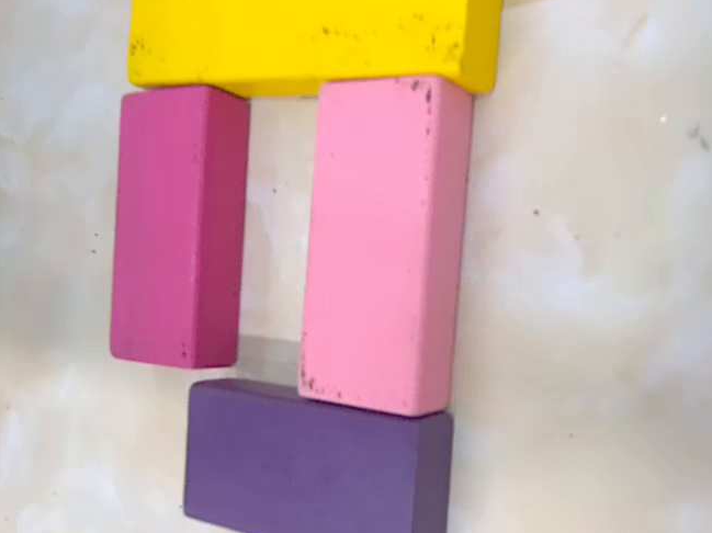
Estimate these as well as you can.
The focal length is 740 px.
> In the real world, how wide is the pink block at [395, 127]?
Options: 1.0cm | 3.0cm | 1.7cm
3.0cm
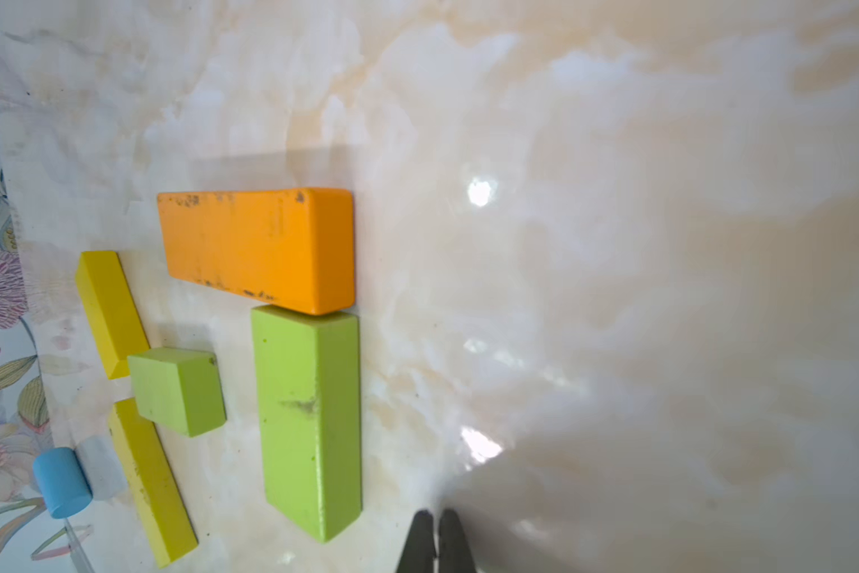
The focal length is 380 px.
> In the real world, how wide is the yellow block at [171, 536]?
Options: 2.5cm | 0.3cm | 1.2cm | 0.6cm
2.5cm
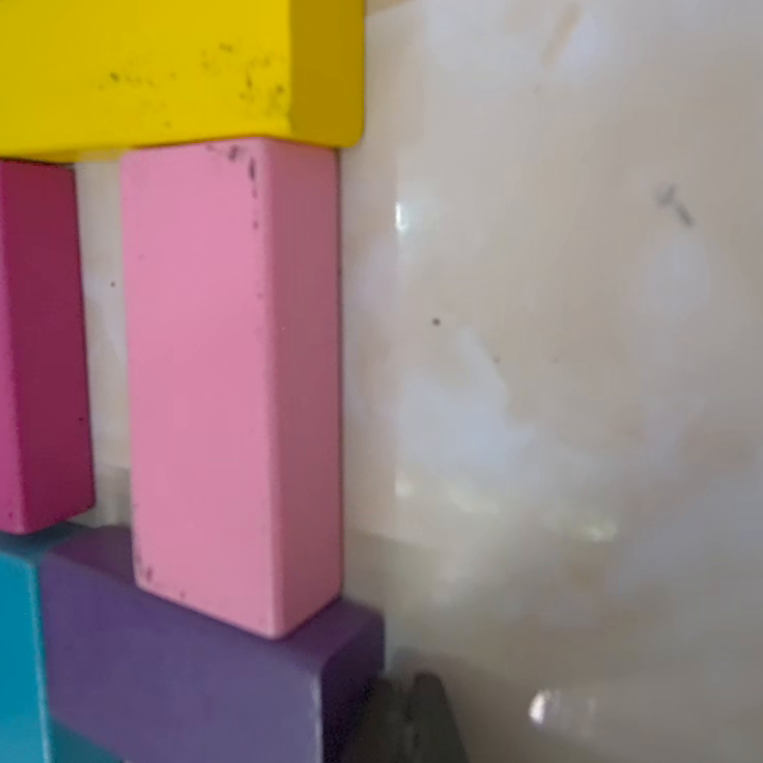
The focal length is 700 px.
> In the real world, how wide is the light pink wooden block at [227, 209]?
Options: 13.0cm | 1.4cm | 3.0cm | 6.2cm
3.0cm
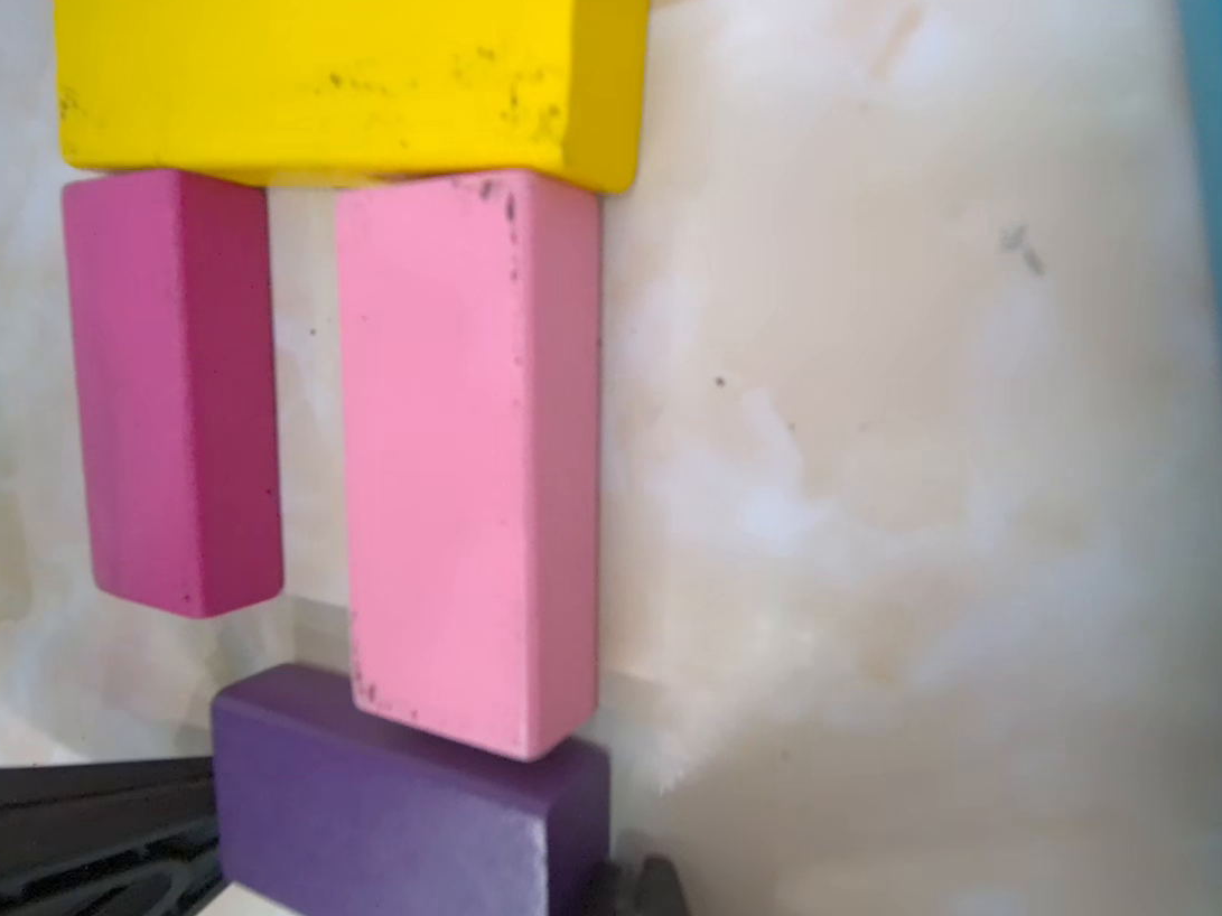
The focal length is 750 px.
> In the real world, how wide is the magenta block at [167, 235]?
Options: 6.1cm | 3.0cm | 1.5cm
3.0cm
